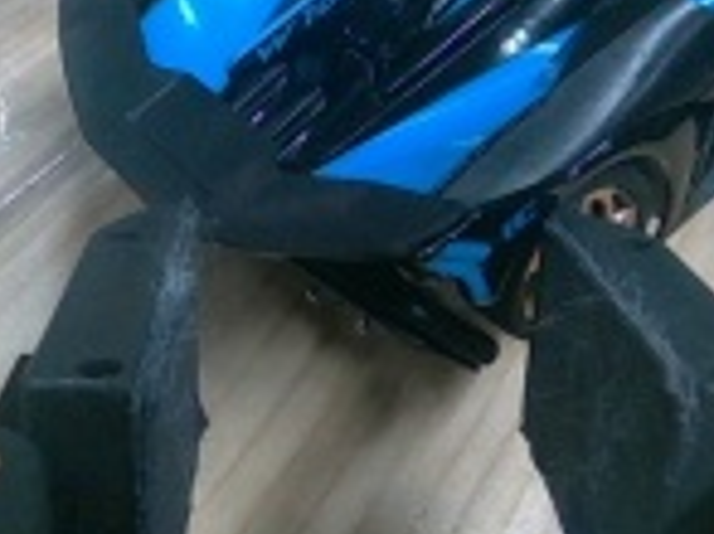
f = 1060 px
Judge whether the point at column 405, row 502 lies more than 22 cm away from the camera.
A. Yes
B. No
B

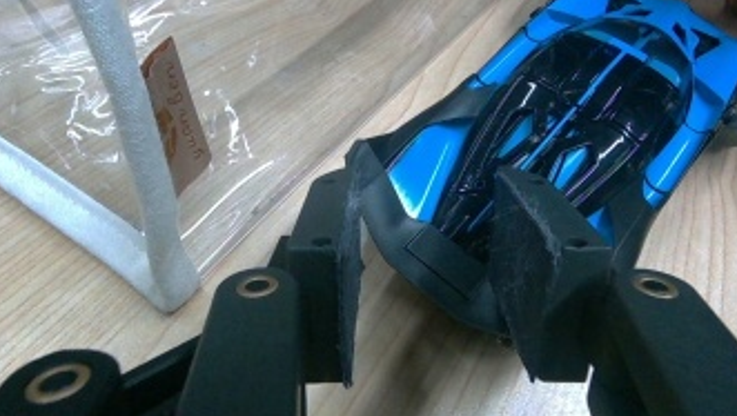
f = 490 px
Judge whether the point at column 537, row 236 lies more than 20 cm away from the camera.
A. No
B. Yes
A

